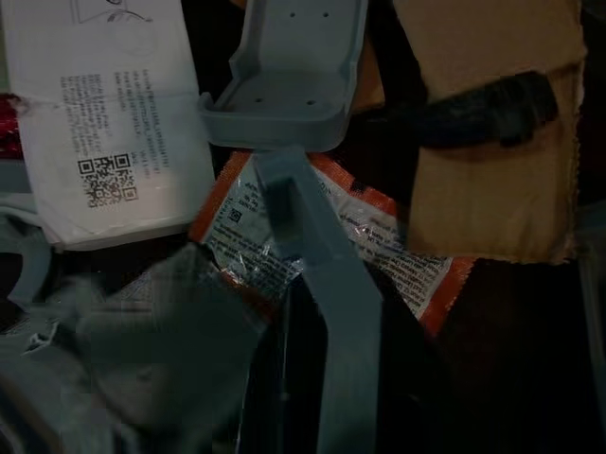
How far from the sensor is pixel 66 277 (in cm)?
15.0

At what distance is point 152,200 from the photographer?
0.472 ft

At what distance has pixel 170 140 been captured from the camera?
0.15 metres

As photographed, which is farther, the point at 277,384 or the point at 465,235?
the point at 465,235

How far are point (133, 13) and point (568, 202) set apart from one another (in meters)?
0.19

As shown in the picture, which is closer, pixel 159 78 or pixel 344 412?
pixel 344 412

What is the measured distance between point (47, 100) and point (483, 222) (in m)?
0.17

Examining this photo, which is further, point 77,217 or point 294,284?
point 77,217

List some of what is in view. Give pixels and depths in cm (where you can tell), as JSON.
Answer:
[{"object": "grey plastic strip", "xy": [317, 274], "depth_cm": 7.8}, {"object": "grey plastic bracket", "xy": [289, 71]}, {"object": "white printed leaflet", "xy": [105, 113], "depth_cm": 14.7}]

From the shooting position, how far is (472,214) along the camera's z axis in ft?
0.42

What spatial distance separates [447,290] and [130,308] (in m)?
0.11

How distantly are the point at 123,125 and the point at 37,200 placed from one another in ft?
0.13

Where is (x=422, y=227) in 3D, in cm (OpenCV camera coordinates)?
(4.1, 0.1, 13.1)

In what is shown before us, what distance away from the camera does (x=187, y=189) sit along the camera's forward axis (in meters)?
0.15

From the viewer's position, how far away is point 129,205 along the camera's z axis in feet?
0.47

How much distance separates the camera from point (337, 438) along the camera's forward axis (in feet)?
0.18

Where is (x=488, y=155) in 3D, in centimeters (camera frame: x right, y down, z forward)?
(6.3, -2.3, 13.0)

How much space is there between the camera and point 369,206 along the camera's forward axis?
144 mm
